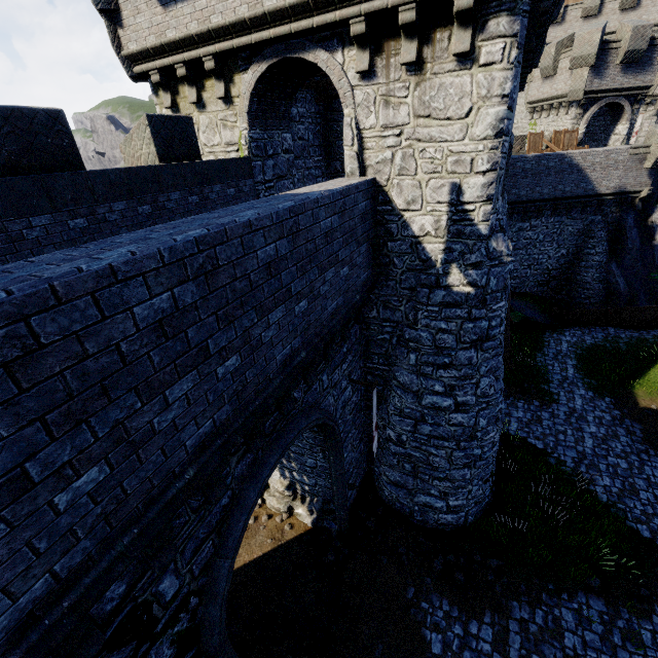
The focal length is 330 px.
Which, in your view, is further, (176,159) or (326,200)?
(176,159)

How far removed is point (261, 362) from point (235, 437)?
1133 millimetres

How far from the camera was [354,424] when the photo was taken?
1109 cm

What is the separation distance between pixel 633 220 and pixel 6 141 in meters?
30.8

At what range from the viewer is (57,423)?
2580mm

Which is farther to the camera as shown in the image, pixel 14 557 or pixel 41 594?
pixel 41 594

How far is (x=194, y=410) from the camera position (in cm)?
386

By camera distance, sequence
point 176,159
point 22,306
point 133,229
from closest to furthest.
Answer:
point 22,306 → point 133,229 → point 176,159

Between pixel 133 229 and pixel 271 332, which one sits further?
pixel 133 229

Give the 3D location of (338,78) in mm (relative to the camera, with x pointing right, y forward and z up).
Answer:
(220, 7422, 5648)

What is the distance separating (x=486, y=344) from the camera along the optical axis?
889 centimetres

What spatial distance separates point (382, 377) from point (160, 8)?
37.8 ft

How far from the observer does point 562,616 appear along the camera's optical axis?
29.6 feet

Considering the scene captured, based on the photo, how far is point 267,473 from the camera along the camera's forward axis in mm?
6051

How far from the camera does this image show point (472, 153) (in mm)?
7043

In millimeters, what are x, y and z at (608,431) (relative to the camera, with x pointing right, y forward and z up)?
(12064, 14219, -4421)

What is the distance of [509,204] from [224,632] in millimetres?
24166

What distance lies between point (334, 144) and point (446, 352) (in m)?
12.1

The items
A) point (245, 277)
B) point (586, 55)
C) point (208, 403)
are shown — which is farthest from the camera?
point (586, 55)

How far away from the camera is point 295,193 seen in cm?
602

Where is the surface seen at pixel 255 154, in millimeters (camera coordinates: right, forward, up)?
(-2079, 9305, 4929)

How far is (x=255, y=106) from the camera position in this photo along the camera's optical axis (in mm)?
8852

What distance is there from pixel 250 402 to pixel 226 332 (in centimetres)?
124
